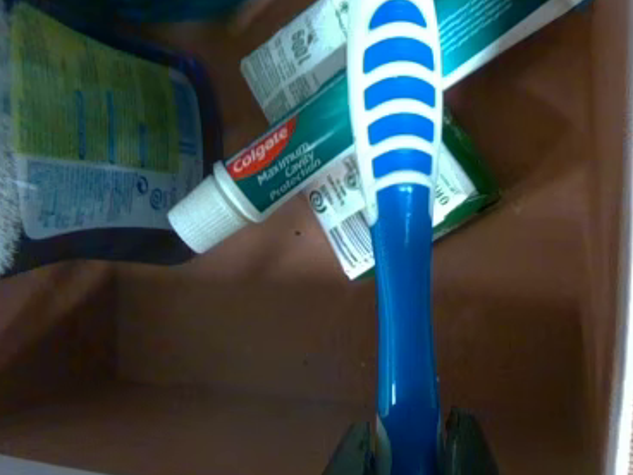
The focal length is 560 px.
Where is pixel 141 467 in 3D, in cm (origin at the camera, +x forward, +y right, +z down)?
(16.1, -4.8, 6.4)

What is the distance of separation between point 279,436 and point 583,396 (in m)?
0.104

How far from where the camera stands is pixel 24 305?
8.21 inches

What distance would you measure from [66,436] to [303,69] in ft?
0.451

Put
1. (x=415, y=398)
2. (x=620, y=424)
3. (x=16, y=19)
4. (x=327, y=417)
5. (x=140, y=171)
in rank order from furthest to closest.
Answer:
(x=327, y=417) > (x=140, y=171) > (x=16, y=19) > (x=620, y=424) > (x=415, y=398)

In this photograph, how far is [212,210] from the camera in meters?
0.158

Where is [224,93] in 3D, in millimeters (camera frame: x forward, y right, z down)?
(229, -36, -57)

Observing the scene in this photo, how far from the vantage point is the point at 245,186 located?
15.6 cm

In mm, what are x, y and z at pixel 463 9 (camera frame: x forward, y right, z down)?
(153, 41, -64)

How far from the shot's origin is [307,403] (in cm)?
21.9

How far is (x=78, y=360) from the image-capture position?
232 millimetres

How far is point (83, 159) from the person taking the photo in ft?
0.525

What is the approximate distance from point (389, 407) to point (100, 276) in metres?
0.190

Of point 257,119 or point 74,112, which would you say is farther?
point 257,119

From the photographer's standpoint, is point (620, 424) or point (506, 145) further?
point (506, 145)

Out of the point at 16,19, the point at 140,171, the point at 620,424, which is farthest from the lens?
the point at 140,171

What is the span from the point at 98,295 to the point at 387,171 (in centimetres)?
18.7

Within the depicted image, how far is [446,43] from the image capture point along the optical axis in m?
0.156

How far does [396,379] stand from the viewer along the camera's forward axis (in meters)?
0.082

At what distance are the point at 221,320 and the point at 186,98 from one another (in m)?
0.088

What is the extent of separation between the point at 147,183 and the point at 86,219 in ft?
0.086

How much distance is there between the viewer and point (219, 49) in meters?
0.229

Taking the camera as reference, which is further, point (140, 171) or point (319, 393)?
point (319, 393)
